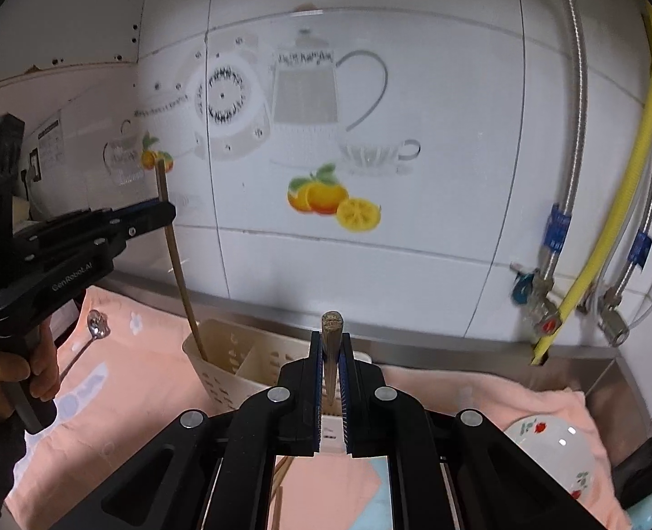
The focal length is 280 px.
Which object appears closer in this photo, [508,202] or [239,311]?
[508,202]

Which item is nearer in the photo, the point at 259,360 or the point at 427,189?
the point at 427,189

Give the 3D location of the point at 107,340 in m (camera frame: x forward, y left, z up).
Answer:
(0.425, 0.446, -0.151)

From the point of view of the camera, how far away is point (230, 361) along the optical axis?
0.331 m

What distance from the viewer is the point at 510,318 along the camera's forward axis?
0.295 m

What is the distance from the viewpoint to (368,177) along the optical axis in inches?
10.31

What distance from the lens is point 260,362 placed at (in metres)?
0.310

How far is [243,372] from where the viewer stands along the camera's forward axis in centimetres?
29.2

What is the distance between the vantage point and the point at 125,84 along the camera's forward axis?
0.254 metres

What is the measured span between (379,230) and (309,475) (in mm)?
301

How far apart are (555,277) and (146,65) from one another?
58.0 centimetres

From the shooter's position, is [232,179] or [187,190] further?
[187,190]

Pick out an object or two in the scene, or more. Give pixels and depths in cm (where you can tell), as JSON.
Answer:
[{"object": "holder", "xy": [223, 375], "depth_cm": 24.9}, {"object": "pink cloth", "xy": [114, 416], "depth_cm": 29.1}, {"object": "yellow hose", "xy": [635, 167]}, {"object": "tiled wall", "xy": [372, 244], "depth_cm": 29.6}, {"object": "metal spoon", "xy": [96, 325], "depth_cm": 42.1}]

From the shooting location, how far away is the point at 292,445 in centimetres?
6.3

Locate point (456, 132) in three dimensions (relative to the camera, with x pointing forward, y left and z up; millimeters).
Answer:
(218, -121, 124)

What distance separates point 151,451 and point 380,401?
0.217 ft

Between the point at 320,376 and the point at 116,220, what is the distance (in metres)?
0.153

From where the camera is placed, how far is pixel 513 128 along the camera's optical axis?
197mm
